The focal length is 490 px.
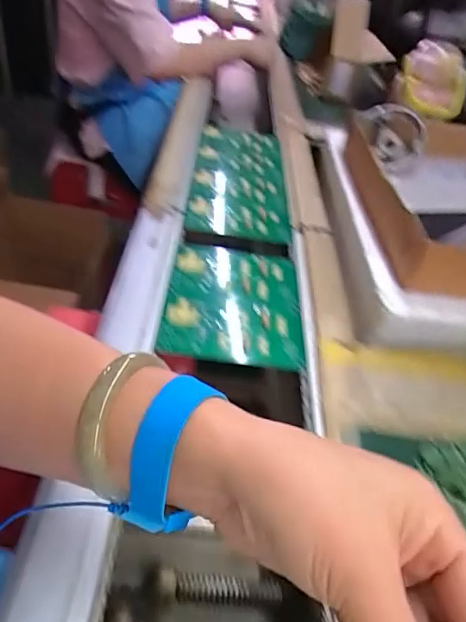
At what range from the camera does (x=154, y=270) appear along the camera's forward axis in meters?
0.506

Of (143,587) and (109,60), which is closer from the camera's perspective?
(143,587)

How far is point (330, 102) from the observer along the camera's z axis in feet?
3.902

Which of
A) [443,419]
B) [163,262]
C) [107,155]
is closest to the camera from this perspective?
[443,419]

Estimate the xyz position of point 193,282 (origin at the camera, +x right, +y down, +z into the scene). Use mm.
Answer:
(-41, -29, 507)

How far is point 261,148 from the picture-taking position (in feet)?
2.803

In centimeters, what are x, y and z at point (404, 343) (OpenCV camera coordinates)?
(16.1, 3.0, 45.6)

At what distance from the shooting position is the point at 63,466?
0.254 meters

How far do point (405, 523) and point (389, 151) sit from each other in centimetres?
64.2

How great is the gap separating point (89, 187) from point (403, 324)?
123.4cm

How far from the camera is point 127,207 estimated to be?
1453 mm

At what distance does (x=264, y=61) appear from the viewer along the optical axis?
4.129ft

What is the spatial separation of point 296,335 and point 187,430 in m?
0.277

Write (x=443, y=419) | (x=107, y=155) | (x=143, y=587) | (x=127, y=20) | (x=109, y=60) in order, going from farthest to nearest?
(x=107, y=155) > (x=109, y=60) > (x=127, y=20) > (x=443, y=419) > (x=143, y=587)

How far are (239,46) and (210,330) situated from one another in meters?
1.100

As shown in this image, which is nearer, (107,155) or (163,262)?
(163,262)

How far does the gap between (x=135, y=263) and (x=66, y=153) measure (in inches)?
44.79

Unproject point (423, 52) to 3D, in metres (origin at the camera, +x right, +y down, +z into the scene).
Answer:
(0.316, -0.429, 0.802)

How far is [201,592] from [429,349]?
0.934 feet

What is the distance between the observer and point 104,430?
0.688ft

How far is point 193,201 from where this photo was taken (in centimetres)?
63.2

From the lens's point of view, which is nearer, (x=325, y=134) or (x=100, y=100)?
(x=325, y=134)

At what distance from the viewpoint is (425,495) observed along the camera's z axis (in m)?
0.181
